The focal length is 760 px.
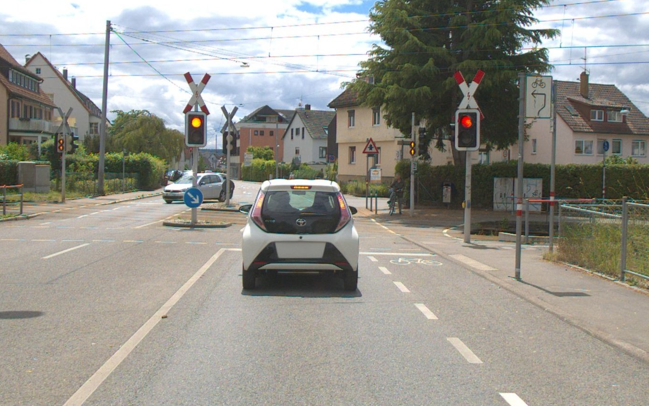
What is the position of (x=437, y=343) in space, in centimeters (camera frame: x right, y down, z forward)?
(105, 125, 716)

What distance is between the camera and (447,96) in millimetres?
34078

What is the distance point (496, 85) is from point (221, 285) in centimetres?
2323

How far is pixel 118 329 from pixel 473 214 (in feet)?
82.6

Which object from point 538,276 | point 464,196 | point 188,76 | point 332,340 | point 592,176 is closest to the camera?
point 332,340

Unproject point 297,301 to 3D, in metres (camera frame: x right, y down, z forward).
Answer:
(-0.34, 1.17, 9.56)

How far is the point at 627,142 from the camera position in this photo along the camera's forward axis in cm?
6695

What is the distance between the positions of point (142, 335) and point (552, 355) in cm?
380

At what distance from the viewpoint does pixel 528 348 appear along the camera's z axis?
7.17 meters

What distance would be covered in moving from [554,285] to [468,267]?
2670mm

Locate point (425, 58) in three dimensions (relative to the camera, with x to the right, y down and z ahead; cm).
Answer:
(423, -579, 3187)

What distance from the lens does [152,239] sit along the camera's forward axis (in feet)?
59.9

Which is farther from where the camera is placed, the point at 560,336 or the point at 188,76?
the point at 188,76

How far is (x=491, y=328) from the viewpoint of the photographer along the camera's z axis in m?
8.01

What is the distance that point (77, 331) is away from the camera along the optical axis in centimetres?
746

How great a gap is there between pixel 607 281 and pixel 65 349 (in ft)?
26.8

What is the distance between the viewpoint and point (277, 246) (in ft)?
32.9

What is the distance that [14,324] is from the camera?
7776mm

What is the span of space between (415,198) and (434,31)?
7794mm

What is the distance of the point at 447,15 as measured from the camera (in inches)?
1295

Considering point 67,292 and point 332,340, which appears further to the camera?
point 67,292

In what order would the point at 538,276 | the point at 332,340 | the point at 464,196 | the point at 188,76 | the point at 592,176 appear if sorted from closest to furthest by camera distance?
1. the point at 332,340
2. the point at 538,276
3. the point at 188,76
4. the point at 592,176
5. the point at 464,196

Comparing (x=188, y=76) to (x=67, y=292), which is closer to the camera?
(x=67, y=292)
